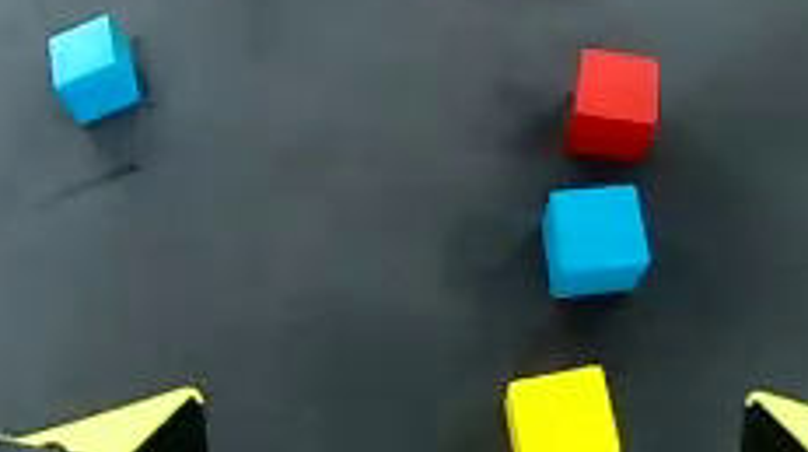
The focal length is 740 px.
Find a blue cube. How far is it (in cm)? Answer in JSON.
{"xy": [596, 233], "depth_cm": 24.4}
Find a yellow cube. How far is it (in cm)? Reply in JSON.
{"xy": [557, 415], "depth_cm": 21.4}
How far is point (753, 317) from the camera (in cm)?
26.0
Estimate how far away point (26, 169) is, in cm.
28.5
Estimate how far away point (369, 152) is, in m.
0.293
